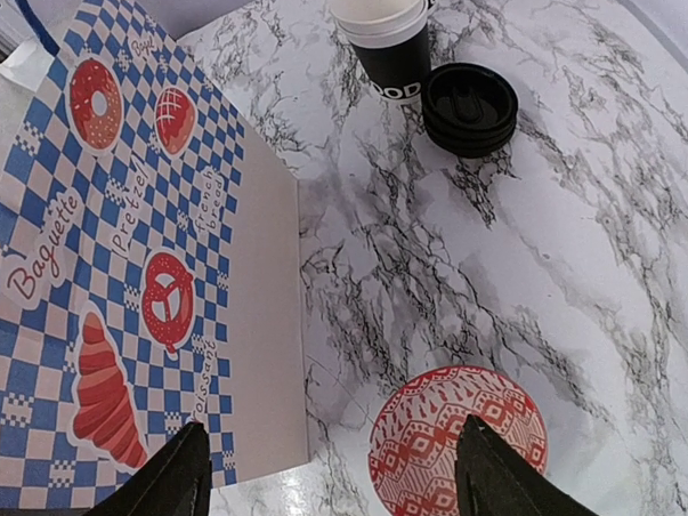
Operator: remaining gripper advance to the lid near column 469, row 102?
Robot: Around 0.300 m.
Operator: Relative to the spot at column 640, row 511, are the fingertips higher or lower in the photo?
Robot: Higher.
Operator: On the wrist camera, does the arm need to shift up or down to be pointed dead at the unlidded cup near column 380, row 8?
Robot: Up.
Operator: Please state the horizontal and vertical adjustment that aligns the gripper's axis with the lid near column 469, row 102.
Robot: Right by 0.132 m / up by 0.061 m.
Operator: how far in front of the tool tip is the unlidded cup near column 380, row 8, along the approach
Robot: Around 0.287 m.
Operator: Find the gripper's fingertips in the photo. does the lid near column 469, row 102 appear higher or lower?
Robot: Higher.
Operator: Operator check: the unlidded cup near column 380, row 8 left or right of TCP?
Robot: Right.
